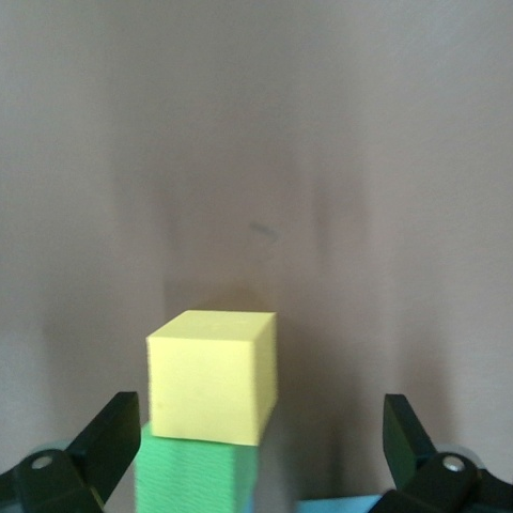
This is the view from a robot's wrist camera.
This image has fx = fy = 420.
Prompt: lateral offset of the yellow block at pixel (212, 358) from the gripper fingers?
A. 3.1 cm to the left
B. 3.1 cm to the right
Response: A.

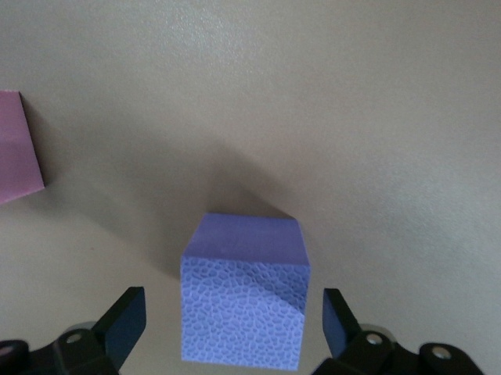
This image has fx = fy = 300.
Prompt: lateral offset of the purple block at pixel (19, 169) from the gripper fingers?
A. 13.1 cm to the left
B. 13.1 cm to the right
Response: A.

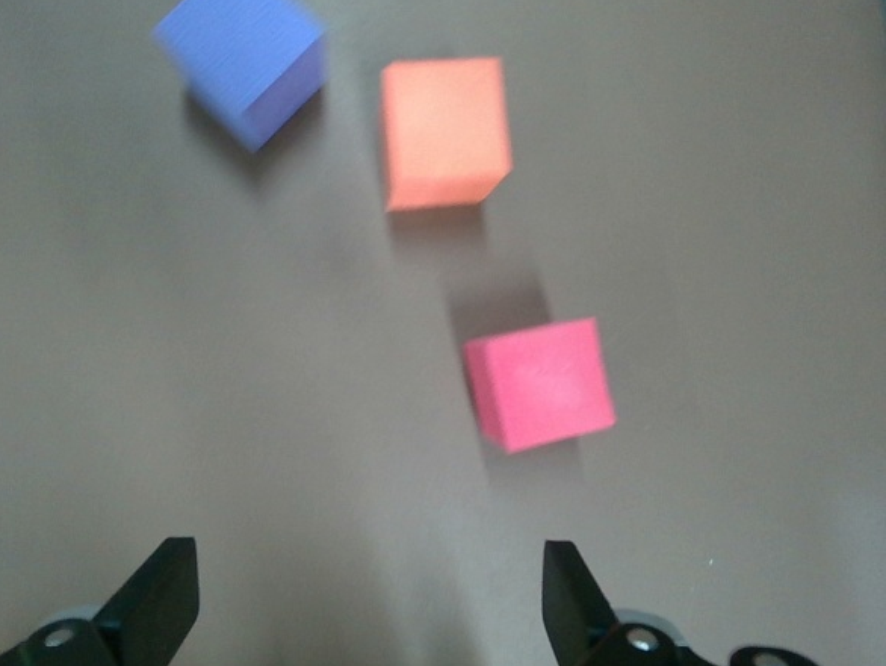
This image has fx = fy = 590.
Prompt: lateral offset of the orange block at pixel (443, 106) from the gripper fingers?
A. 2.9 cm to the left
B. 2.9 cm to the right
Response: B.

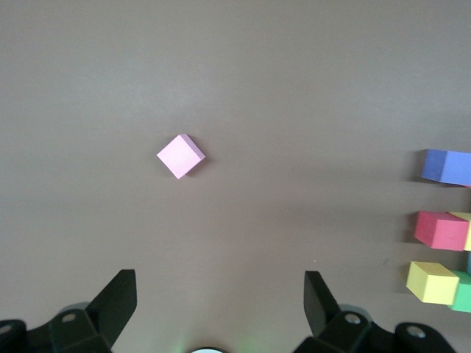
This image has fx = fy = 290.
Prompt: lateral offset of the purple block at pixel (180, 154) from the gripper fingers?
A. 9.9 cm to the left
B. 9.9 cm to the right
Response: A.

